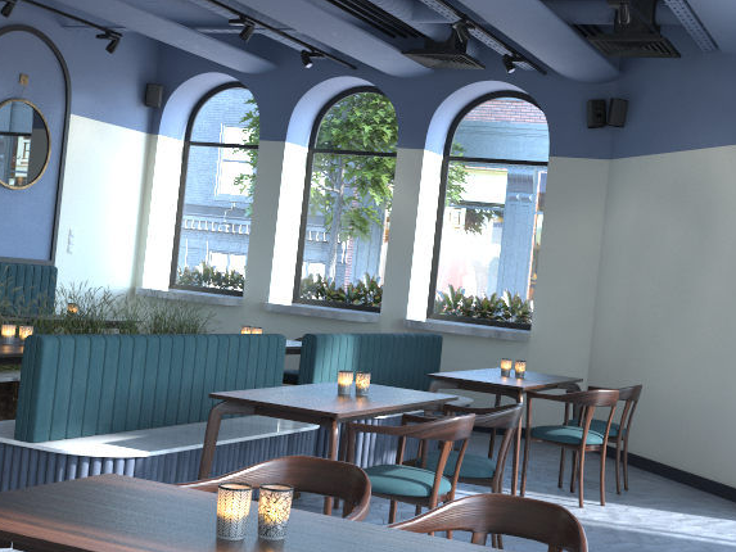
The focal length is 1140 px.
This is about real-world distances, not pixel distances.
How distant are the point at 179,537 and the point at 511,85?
29.3 ft

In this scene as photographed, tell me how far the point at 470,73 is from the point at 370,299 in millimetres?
2603

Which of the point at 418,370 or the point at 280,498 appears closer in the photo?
the point at 280,498

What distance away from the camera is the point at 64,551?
2.46 metres

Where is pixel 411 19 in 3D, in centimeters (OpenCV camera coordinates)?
(37, -218, 970)

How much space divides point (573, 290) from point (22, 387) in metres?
6.20

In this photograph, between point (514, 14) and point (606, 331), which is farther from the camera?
point (606, 331)

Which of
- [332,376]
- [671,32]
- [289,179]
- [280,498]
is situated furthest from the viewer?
[289,179]

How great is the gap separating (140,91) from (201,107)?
77 centimetres

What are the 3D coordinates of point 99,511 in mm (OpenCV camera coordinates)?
(-642, 566, 2794)

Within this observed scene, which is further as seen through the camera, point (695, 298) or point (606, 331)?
point (606, 331)

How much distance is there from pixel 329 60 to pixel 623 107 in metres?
3.23

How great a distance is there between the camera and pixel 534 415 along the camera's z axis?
419 inches

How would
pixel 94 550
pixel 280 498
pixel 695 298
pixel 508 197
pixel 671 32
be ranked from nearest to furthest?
pixel 94 550 < pixel 280 498 < pixel 695 298 < pixel 671 32 < pixel 508 197

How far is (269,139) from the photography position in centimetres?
1207

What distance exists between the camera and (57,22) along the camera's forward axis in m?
11.3

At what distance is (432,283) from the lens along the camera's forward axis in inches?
460

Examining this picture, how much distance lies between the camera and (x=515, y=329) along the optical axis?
1120cm

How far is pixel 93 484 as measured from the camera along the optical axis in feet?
10.2

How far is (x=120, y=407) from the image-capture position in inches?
233

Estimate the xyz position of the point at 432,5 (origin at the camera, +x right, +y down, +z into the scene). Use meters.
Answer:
(0.50, -2.08, 8.77)

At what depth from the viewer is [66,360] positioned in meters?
5.54

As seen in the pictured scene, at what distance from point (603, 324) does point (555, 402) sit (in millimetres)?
892
